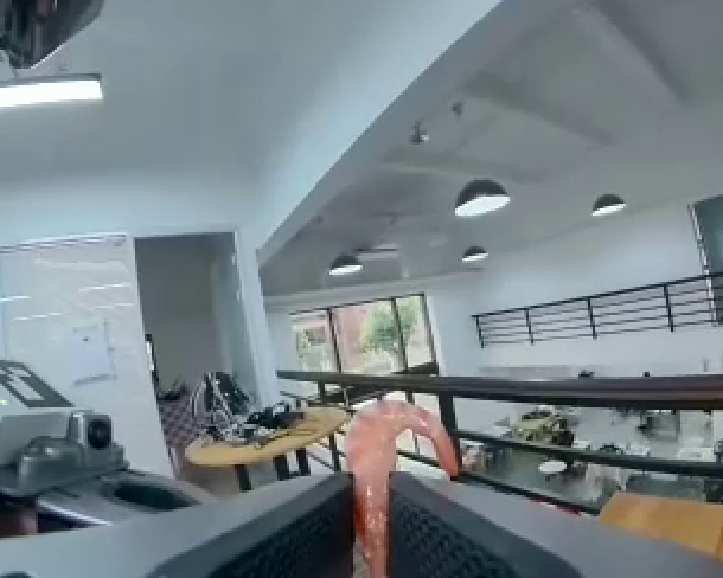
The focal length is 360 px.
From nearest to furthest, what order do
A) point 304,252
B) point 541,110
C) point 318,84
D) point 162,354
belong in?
point 318,84 < point 541,110 < point 162,354 < point 304,252

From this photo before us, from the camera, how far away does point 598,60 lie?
2.890 metres

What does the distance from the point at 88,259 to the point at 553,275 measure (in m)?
6.159

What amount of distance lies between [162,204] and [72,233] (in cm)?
68.8

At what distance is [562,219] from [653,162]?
1612 mm

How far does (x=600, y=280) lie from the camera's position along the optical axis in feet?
16.017

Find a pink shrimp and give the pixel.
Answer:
(380, 474)

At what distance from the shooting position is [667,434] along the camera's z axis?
472.6 centimetres

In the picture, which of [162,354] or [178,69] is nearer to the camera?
[178,69]

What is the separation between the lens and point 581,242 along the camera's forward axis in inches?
201.78

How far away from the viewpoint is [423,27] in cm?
103.1

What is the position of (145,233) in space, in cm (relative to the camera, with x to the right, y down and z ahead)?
(-158.3, -42.4, 241.1)

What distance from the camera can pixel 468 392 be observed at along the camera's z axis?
1191mm

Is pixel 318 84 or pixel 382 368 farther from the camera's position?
pixel 382 368

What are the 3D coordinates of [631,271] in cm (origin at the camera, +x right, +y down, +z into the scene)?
(393.0, -30.7, 448.2)

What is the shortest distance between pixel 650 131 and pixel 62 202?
21.478 ft

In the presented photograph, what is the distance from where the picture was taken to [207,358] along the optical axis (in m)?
4.561

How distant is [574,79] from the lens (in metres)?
3.184
